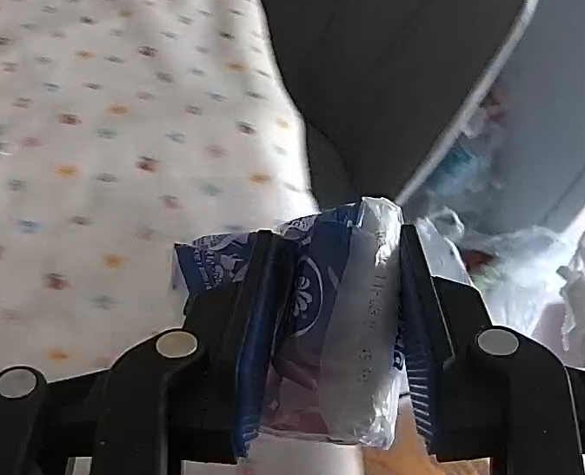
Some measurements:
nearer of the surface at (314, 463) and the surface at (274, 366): surface at (274, 366)
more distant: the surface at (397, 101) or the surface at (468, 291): surface at (397, 101)
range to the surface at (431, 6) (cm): 55.5
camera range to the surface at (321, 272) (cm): 10.7
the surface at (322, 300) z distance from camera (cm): 10.4
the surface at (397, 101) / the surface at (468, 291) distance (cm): 55.2
